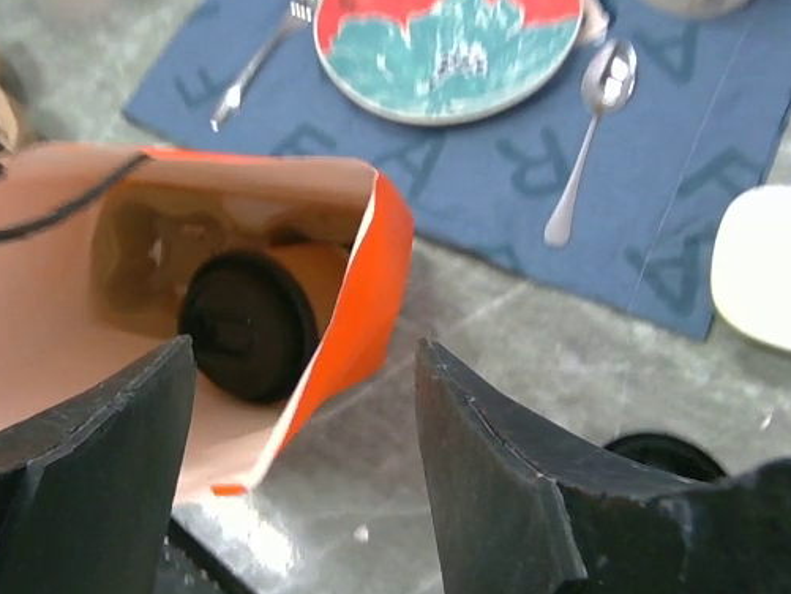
1. Taking x to grow rightward, would the offset dx = x_object - x_centre for the round black plastic lid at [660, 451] be positive or negative?
A. positive B. negative
A. positive
2. A crop window starts centred on the image; to move it farther from the round black plastic lid, should it slide right or left?
A. right B. left
B. left
